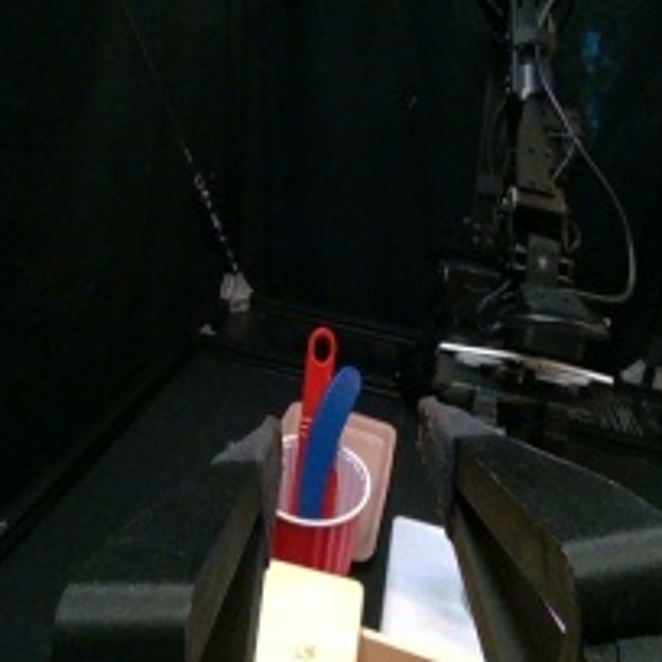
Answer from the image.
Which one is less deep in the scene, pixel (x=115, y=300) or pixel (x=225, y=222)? Pixel (x=115, y=300)
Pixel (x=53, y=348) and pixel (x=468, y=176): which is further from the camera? Pixel (x=468, y=176)
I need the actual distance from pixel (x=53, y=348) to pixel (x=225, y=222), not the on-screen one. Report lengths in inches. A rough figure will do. 17 in
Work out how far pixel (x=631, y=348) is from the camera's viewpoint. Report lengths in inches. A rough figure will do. 36 in
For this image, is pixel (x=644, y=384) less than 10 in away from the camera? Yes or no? No
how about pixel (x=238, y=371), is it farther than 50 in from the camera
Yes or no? No
